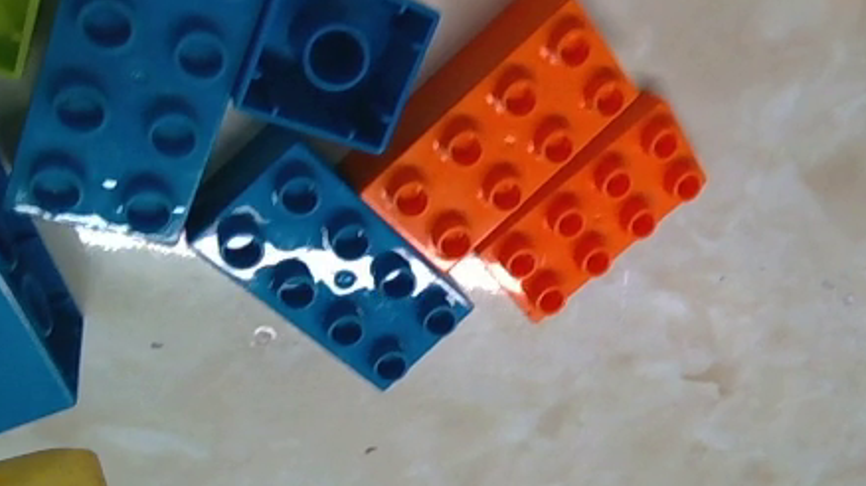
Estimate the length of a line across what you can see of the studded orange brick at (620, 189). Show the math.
Real size ≈ 6.1 cm
Edge pixels: (511, 293), (680, 133)
Apparent size = sqrt((680 - 511)^2 + (293 - 133)^2) = 233 px
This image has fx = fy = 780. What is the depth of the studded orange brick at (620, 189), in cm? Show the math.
Depth = focal length * real size / apparent size = 780 * 6.1 / 233 = 20.4 cm
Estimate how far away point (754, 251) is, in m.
0.25
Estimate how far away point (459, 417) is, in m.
0.23
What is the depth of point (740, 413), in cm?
28.7
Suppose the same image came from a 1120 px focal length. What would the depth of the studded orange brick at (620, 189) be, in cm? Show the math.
Depth = focal length * real size / apparent size = 1120 * 6.1 / 233 = 29.3 cm
